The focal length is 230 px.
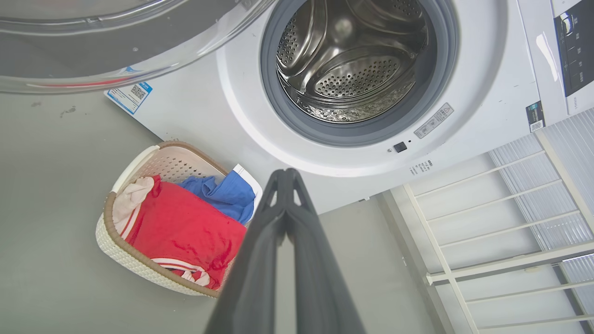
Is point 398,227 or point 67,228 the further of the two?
point 398,227

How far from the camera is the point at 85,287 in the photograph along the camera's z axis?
36.8 cm

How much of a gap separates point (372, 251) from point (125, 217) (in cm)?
120.5

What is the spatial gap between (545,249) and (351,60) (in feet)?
5.081

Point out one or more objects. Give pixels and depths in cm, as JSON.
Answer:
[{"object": "white slatted rack", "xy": [487, 223], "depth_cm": 140.9}]

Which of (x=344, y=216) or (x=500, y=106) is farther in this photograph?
(x=344, y=216)

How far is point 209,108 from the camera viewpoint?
484 mm

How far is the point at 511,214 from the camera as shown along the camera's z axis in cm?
133.1

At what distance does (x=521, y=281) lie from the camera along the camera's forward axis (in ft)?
4.079

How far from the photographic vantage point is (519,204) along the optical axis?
1.306 meters

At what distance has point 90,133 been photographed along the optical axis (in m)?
0.475

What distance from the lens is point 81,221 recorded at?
1.317ft

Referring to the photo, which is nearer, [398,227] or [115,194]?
[115,194]

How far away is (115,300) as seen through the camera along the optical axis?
1.283ft

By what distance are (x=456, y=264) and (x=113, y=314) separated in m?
1.838

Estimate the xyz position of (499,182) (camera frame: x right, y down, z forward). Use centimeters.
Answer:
(129.9, 13.6, 140.4)

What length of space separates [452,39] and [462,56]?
0.129 ft

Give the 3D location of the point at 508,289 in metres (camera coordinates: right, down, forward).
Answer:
(1.268, 0.767, 1.277)
